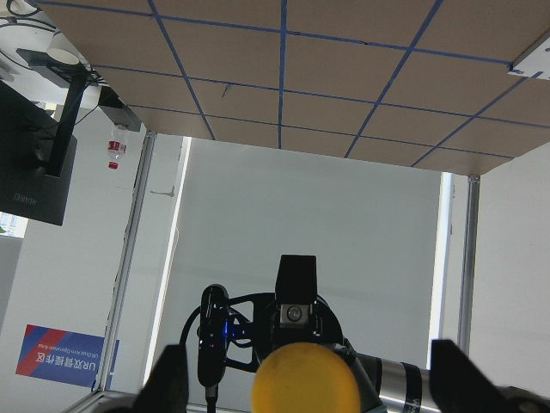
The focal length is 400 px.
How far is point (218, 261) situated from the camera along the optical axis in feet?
8.076

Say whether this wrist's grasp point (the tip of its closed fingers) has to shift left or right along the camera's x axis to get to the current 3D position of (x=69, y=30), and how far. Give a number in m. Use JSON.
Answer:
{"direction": "left", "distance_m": 0.449}

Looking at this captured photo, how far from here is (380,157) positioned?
54.98 inches

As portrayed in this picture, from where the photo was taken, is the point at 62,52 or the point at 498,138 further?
the point at 498,138

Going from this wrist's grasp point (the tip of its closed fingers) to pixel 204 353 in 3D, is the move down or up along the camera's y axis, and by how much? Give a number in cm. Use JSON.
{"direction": "down", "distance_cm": 8.2}

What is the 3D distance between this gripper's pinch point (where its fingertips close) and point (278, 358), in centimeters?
2.0

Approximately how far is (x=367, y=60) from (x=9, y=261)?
2616 mm

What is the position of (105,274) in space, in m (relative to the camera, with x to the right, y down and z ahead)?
(-1.034, 0.412, 2.410)

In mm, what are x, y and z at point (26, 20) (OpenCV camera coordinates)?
(-603, -448, 953)

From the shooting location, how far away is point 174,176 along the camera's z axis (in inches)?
100.40

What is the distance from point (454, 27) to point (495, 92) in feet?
0.854

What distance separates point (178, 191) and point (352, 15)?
202.4cm

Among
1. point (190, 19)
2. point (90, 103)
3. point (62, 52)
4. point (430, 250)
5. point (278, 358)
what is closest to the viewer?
point (278, 358)

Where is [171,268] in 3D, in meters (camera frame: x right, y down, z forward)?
(-0.648, 0.378, 2.458)

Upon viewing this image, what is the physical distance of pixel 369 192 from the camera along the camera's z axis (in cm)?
250.6

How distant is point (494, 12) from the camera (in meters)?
0.619

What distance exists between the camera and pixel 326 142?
4.300 feet

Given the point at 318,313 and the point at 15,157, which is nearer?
the point at 318,313

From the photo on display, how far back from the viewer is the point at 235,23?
741 millimetres

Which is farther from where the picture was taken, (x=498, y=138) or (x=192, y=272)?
(x=192, y=272)

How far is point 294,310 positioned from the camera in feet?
1.015

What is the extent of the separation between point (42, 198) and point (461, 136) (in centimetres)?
123.8

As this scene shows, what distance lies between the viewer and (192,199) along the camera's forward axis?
2.535m

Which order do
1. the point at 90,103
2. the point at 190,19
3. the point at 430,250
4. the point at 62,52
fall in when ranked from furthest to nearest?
the point at 430,250 > the point at 90,103 > the point at 62,52 > the point at 190,19

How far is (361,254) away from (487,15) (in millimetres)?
1917

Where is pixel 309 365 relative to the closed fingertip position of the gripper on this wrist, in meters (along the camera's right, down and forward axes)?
(0.002, 0.007, 0.003)

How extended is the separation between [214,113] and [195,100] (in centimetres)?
8.6
